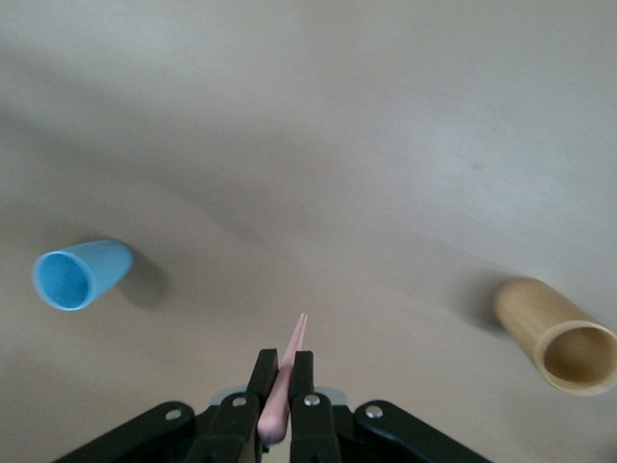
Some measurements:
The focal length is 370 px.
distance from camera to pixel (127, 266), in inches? 21.5 in
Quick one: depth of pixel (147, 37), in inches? 18.9 in
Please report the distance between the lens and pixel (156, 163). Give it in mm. 518 mm
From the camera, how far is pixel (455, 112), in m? 0.449 m
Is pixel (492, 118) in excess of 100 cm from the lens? no
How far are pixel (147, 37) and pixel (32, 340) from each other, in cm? 52.6 cm
